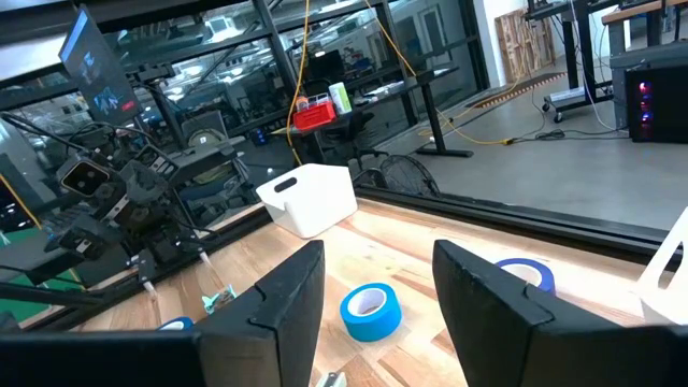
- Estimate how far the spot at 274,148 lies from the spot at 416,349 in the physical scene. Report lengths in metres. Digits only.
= 3.573
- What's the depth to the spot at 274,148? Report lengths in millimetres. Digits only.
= 3724
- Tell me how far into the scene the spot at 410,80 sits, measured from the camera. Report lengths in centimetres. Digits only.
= 288.8
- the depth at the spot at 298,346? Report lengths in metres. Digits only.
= 0.074
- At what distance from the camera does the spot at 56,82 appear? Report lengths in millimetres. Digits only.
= 2988
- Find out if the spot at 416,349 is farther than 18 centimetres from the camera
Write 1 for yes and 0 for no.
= 1
